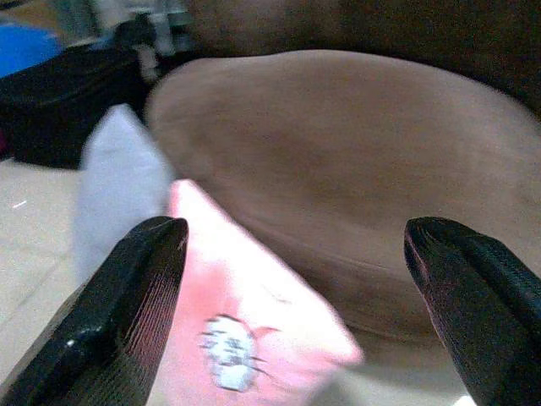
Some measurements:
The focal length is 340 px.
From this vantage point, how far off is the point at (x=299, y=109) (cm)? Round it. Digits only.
48
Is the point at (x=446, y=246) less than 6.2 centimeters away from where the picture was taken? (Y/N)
N.
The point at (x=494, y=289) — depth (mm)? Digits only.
65
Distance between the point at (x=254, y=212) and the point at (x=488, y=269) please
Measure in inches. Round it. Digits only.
13
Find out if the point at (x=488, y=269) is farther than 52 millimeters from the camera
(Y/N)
Y.
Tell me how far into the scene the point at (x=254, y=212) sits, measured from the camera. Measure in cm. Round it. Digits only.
40
